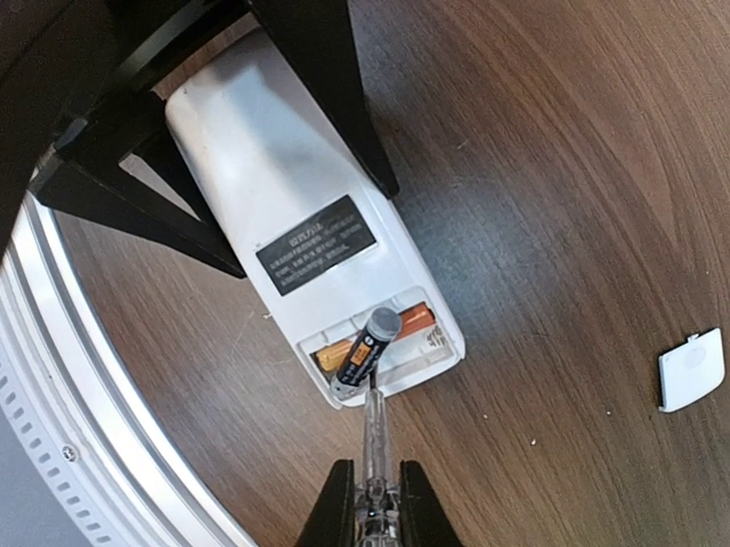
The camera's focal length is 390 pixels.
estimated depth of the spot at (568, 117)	15.2 centimetres
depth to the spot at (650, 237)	15.4 centimetres
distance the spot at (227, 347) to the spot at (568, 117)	18.6 centimetres
